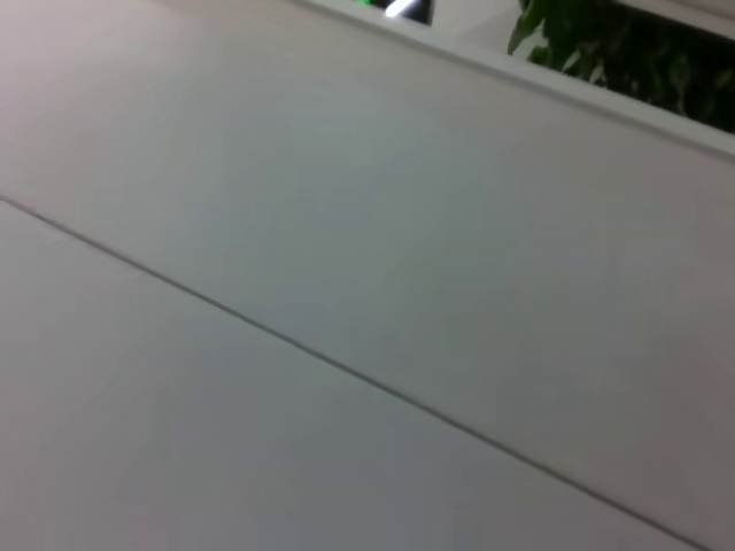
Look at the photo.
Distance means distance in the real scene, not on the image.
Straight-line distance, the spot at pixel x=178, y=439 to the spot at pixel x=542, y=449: 25.6 cm.
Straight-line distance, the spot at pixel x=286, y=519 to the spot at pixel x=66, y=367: 20.1 cm.
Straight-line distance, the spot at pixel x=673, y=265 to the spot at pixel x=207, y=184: 41.7 cm.
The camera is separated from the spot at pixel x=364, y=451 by 49.1 cm.
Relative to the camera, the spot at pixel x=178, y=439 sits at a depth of 48.7 cm.
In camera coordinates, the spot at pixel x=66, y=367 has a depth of 51.5 cm.
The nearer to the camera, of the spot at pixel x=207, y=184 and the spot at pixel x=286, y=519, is the spot at pixel x=286, y=519.
